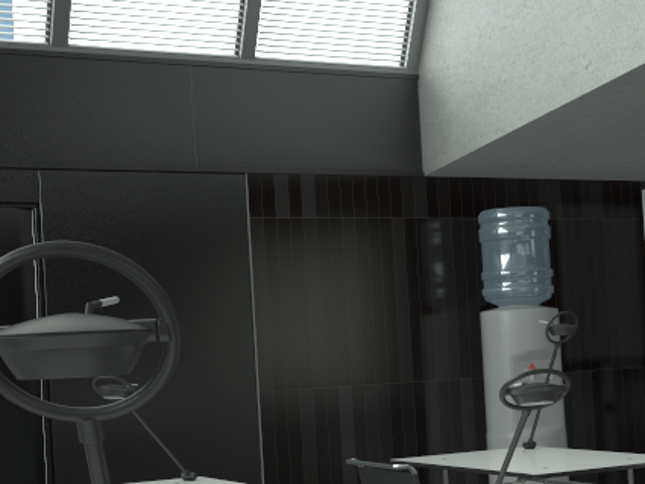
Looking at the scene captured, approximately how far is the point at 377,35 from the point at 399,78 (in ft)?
0.87

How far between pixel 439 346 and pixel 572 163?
4.11 feet

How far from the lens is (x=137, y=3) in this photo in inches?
258

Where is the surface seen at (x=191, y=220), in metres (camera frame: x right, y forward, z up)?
(-0.64, 6.62, 0.10)

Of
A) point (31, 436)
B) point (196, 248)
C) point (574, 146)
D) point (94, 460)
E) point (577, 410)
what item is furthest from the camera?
point (577, 410)

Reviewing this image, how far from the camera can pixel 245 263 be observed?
6742mm

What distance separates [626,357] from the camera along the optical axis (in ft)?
25.9

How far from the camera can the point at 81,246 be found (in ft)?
2.93

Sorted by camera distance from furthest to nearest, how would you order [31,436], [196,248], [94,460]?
1. [196,248]
2. [31,436]
3. [94,460]

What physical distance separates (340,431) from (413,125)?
170cm

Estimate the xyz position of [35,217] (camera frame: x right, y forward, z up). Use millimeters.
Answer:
(-1338, 6256, 112)

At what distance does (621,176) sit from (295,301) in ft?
7.43

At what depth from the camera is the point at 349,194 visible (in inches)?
278

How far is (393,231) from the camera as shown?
7181mm

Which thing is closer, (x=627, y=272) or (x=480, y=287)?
(x=480, y=287)

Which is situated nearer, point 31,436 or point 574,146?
point 31,436

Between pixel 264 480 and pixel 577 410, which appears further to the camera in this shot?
pixel 577 410

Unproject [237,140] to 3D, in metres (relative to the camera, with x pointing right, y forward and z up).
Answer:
(-0.43, 6.78, 0.51)

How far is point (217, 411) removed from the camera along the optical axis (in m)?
6.59

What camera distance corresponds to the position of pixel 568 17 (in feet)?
20.8

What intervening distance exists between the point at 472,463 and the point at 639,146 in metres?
2.97

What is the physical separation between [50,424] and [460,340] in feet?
7.67

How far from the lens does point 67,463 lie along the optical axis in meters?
6.19
